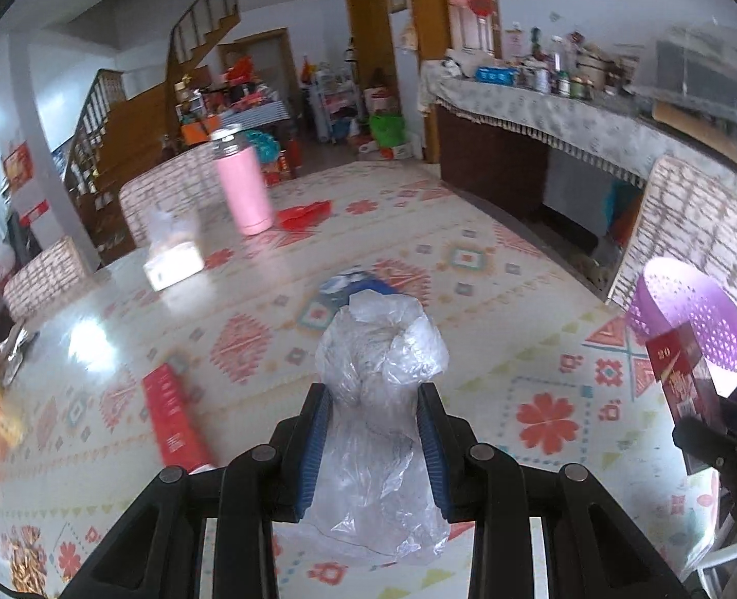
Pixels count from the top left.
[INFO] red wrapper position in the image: (x=304, y=215)
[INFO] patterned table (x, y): (x=479, y=287)
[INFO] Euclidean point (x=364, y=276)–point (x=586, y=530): 30.1 centimeters
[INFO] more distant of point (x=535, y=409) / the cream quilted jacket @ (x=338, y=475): Not in this picture
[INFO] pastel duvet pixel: Not in this picture
